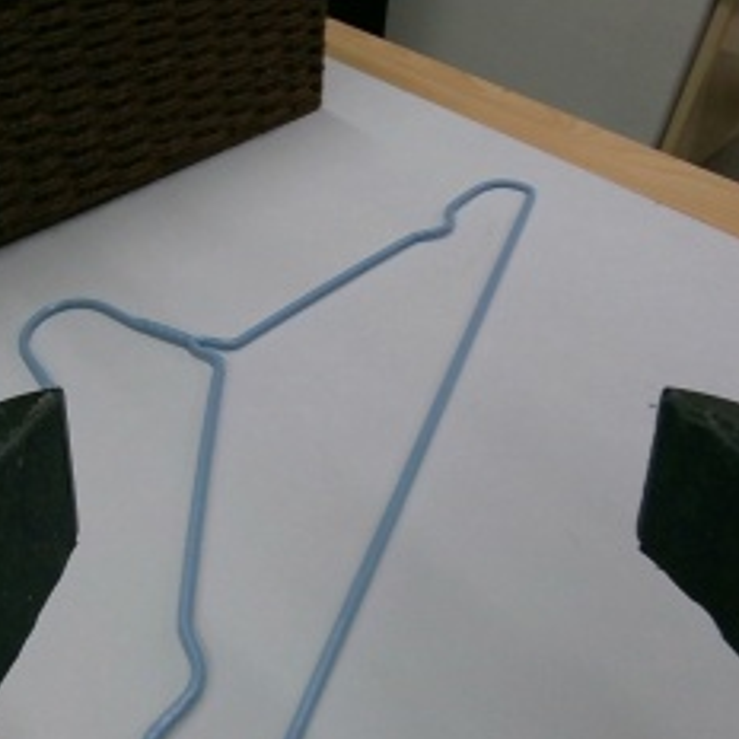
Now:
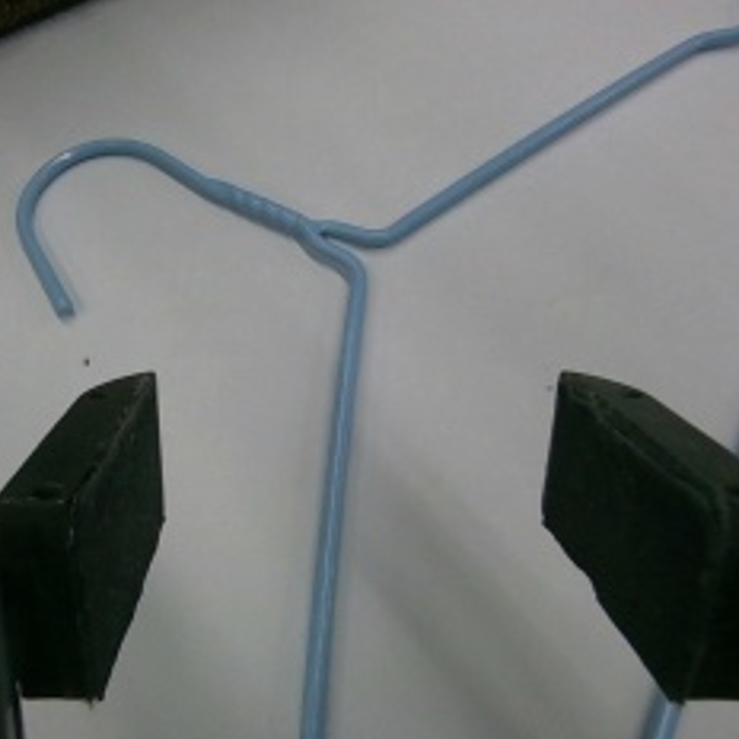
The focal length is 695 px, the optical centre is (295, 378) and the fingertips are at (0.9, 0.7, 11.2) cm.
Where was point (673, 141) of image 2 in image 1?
[398, 287]
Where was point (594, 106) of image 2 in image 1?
[356, 271]
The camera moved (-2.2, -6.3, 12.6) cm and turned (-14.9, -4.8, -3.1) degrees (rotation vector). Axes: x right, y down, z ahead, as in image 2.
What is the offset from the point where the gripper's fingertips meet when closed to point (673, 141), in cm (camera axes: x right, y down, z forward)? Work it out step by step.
Same point in image 1: (398, 287)
Lens distortion: small
Without the rotation = (398, 287) rotated by (14.9, 4.8, 3.1) degrees = (479, 97)
Shift in x = 479 - 673 = -194 px
Pixels from centre = 479 - 295 = 184 px
Depth = (focal length * move right - pixels from centre * move ahead) / shift = (695 * (-2.2) - 184 * 12.6) / (-194) = (-1529 - 2318.4) / (-194) = -3847.4 / (-194) = 19.8 cm
Right of the camera = (x - centre x) * depth / focal length = (673 - 295) * 19.8 / 695 = 10.8 cm
Down from the camera = (y - centre y) * depth / focal length = (141 - 378) * 19.8 / 695 = -6.8 cm
From the fingertips = (right, down, depth) - fingertips = (10.8, -6.8, 19.8) - (0.9, 0.7, 11.2) = (9.9, -7.5, 8.6) cm
If I closed now, would that point be between the fingertips? no
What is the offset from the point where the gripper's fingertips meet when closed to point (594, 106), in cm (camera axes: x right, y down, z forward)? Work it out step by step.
Same point in image 1: (356, 271)
Lens distortion: small
Without the rotation = (356, 271) rotated by (14.9, 4.8, 3.1) degrees = (434, 77)
Shift in x = 434 - 594 = -160 px
Pixels from centre = 434 - 295 = 139 px
Depth = (focal length * move right - pixels from centre * move ahead) / shift = (695 * (-2.2) - 139 * 12.6) / (-160) = (-1529 - 1751.4) / (-160) = -3280.4 / (-160) = 20.5 cm
Right of the camera = (x - centre x) * depth / focal length = (594 - 295) * 20.5 / 695 = 8.8 cm
Down from the camera = (y - centre y) * depth / focal length = (106 - 378) * 20.5 / 695 = -8.0 cm
From the fingertips = (right, down, depth) - fingertips = (8.8, -8.0, 20.5) - (0.9, 0.7, 11.2) = (7.9, -8.7, 9.3) cm
If I closed now, would that point be between the fingertips? no
